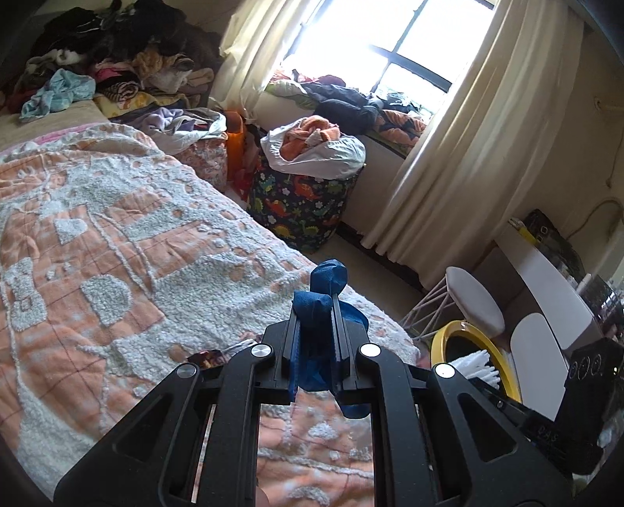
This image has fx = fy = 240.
Locate a crumpled blue shoe cover with one point. Write 'missing' for anything that's not in the picture.
(319, 302)
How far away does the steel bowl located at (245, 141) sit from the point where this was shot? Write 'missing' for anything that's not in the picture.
missing
